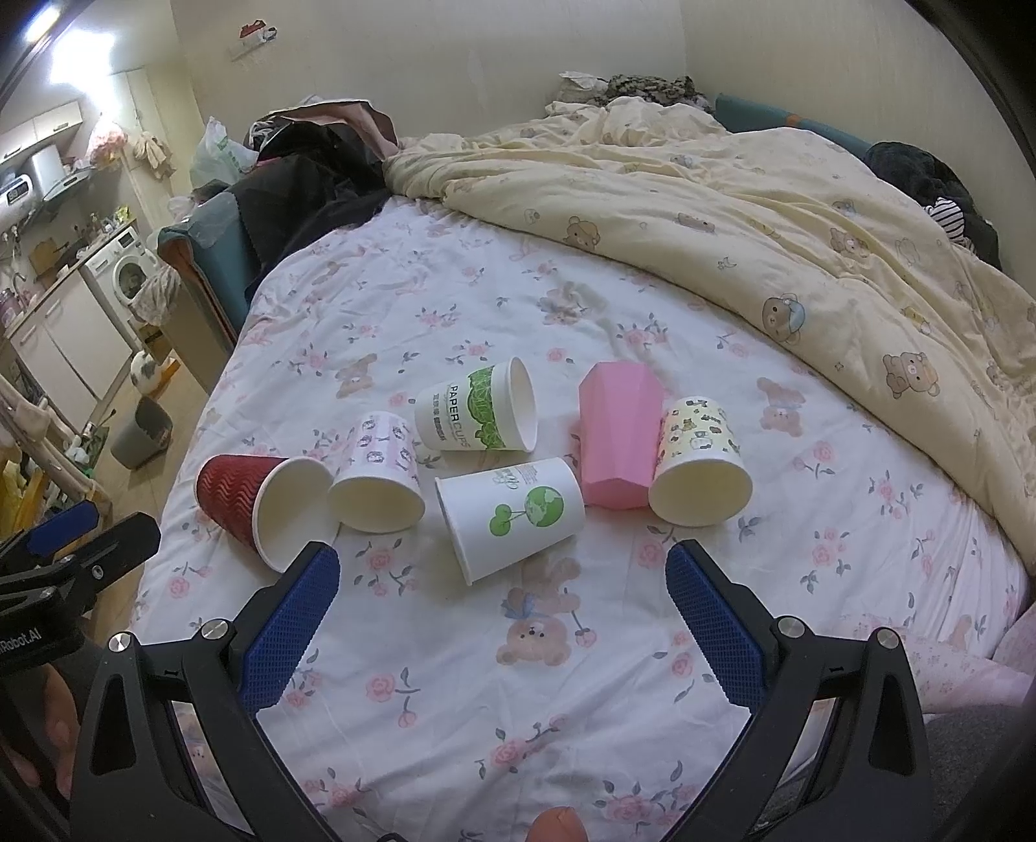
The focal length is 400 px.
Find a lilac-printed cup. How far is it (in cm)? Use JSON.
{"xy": [375, 492], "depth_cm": 25.7}
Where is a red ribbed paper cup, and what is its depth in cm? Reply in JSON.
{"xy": [228, 484], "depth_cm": 24.3}
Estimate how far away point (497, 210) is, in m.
0.580
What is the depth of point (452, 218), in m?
0.676
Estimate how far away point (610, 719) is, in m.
0.174
